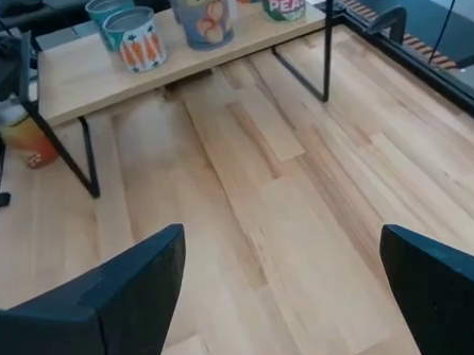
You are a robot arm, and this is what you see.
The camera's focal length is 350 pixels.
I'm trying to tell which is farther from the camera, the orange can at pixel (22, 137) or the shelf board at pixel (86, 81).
The orange can
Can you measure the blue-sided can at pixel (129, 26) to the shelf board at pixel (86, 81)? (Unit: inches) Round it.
About 4 inches
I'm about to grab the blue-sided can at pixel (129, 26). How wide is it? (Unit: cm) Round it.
About 6 centimetres
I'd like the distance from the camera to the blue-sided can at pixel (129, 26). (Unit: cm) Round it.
About 43 centimetres
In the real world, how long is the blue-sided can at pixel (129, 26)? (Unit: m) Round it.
About 0.08 metres
